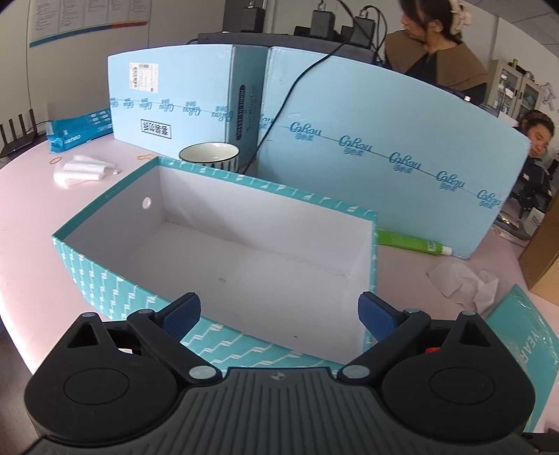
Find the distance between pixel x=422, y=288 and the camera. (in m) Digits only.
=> 0.358
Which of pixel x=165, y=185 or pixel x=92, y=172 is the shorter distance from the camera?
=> pixel x=165, y=185
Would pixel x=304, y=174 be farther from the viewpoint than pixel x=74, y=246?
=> Yes.
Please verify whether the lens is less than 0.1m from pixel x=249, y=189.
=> No.
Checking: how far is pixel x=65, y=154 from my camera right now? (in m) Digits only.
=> 0.566
